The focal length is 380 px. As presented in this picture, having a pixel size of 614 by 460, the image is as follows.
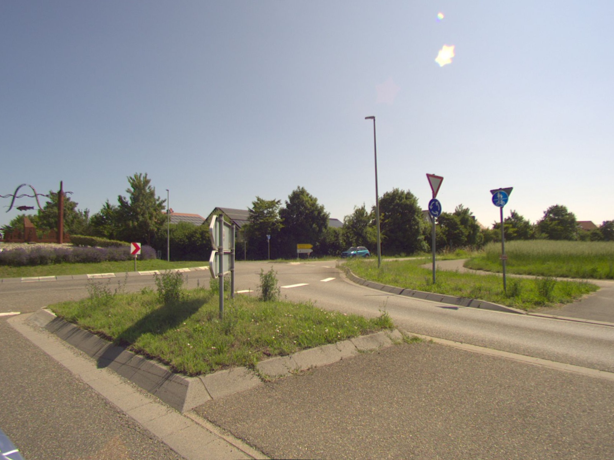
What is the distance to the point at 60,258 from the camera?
16.4m

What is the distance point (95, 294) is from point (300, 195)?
40.5 meters

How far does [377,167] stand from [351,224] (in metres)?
35.5

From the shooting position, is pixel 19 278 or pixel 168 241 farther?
pixel 168 241

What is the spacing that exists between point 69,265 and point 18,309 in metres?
10.6

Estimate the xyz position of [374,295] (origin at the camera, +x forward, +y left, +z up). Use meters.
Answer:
(10.96, -1.89, -1.80)

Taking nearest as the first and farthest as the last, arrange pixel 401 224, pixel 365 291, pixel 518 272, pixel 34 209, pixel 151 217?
pixel 365 291 → pixel 518 272 → pixel 34 209 → pixel 151 217 → pixel 401 224

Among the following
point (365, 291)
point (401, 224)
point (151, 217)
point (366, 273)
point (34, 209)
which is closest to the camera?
point (365, 291)

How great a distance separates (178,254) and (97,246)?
27.0 m

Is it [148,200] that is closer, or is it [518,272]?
[518,272]

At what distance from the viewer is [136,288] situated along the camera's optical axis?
1114cm

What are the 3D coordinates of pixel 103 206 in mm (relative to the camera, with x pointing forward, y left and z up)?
(47969, 26344, 3006)

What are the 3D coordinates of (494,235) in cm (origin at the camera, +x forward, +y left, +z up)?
(8246, -3893, -100)

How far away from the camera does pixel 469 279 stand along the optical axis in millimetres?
16022

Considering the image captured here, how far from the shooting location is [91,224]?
2002 inches

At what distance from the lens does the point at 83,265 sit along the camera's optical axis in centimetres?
1682

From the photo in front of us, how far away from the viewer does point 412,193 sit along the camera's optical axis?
62894mm

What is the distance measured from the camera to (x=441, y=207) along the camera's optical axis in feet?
41.5

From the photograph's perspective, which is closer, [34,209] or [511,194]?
[511,194]

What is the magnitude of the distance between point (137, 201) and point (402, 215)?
39.2m

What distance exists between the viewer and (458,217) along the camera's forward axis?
73.5 meters

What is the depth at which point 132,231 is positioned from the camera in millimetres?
44927

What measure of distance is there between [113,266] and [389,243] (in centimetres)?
4803
